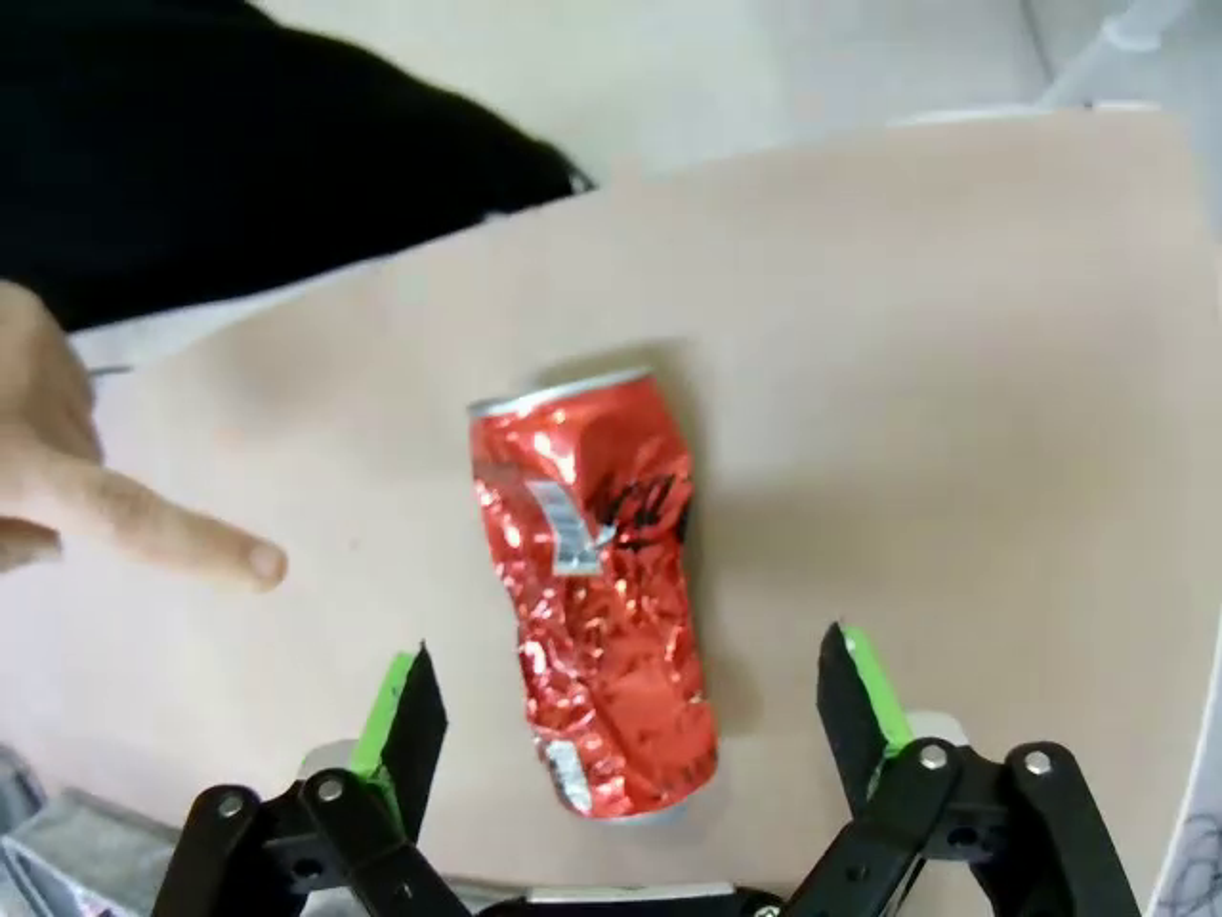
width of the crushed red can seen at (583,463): 1.8 in
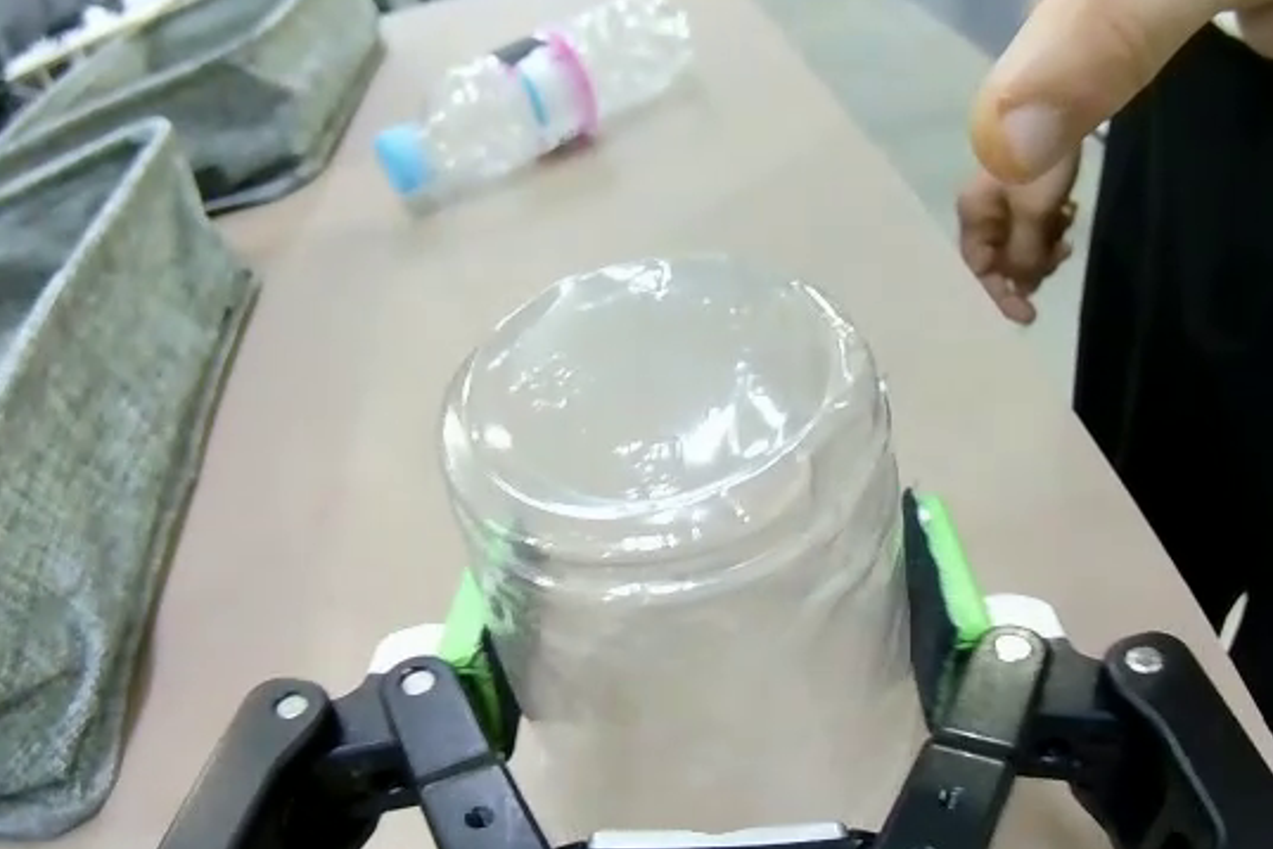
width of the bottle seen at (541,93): 2.1 in
